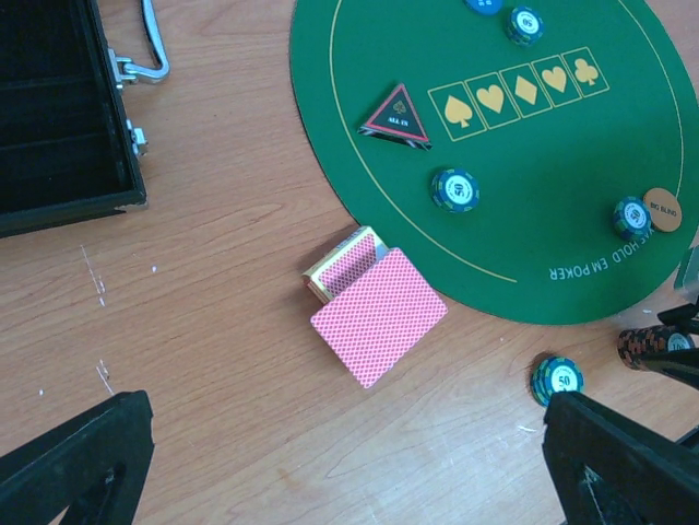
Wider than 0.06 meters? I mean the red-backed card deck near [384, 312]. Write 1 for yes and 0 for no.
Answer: 1
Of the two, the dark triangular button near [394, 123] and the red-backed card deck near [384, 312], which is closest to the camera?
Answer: red-backed card deck
